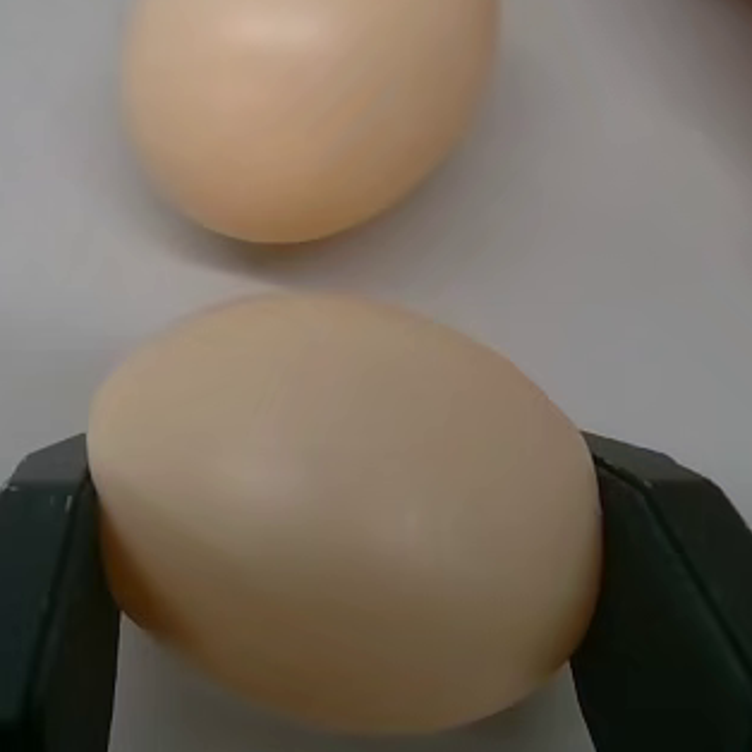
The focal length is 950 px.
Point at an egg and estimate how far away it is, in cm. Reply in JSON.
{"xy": [350, 506], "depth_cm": 7.3}
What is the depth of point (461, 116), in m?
0.103
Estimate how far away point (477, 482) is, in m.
0.074
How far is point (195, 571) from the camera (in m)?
0.076
